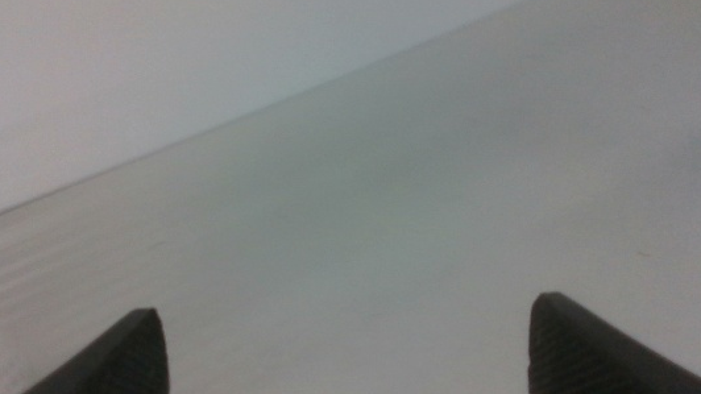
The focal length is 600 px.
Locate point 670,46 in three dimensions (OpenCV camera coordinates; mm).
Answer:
(358, -169, 682)

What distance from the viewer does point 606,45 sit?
69.8 cm

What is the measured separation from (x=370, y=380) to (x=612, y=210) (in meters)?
0.265

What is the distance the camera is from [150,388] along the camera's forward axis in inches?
4.20

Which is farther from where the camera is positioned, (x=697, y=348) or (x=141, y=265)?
(x=141, y=265)

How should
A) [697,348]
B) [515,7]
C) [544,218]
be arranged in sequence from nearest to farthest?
[697,348] < [544,218] < [515,7]

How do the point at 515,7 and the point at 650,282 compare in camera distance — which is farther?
the point at 515,7

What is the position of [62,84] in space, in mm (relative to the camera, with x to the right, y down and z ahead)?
(-264, -103, 543)

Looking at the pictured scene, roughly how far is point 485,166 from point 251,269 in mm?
249

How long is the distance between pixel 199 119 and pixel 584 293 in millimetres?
409

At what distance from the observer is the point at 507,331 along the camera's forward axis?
0.466 metres

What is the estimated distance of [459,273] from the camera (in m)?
0.509

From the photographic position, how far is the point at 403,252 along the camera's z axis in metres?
0.530

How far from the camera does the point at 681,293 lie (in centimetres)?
47.3

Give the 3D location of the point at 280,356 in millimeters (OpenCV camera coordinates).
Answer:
(-55, 125, 468)

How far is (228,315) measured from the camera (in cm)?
50.0

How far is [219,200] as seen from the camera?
1.958 feet

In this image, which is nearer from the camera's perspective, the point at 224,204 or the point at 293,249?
the point at 293,249

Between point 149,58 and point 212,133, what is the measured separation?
12.2 cm

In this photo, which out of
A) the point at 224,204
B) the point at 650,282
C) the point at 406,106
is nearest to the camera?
the point at 650,282

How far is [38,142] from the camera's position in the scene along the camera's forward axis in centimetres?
57.0

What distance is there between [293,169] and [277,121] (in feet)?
0.273

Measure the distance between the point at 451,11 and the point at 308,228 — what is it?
12.43 inches
